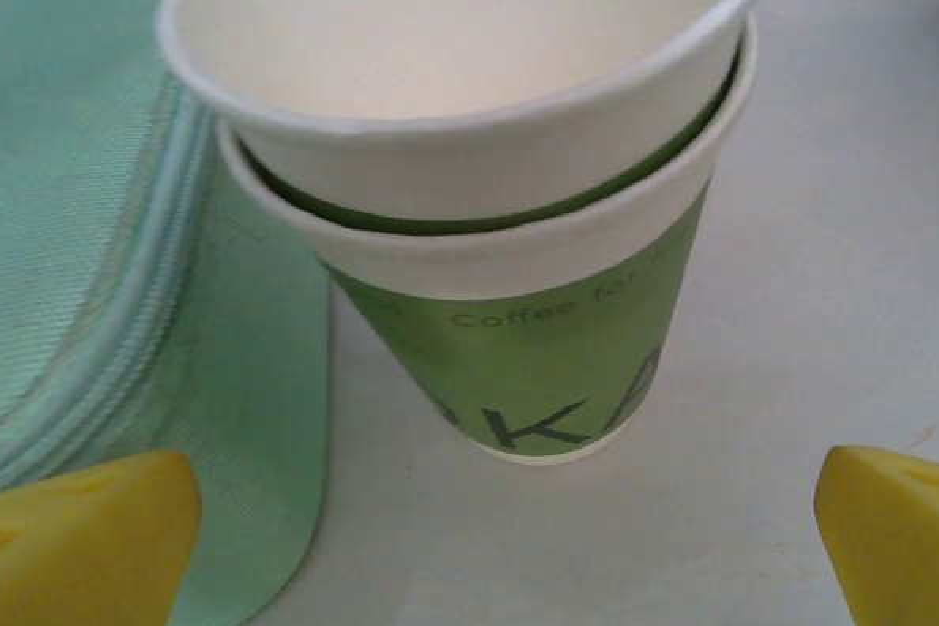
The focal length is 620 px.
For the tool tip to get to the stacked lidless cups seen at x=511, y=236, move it 0.0 centimeters to the right, 4.2 centimeters up and 0.2 centimeters back.
